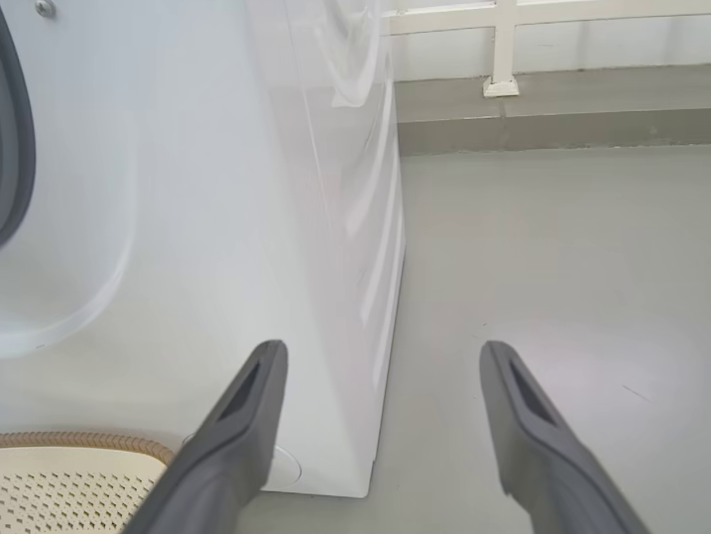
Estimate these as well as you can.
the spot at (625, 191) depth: 902 millimeters
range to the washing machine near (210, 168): 253 millimeters
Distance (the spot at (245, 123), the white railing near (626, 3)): 1107 millimeters
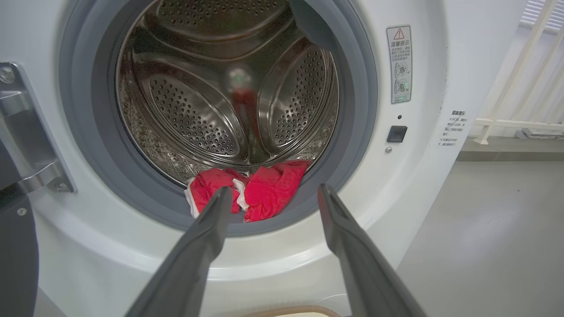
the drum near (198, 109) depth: 595 millimeters
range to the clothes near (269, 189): 347 millimeters
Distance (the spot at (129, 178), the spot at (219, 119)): 388 millimeters
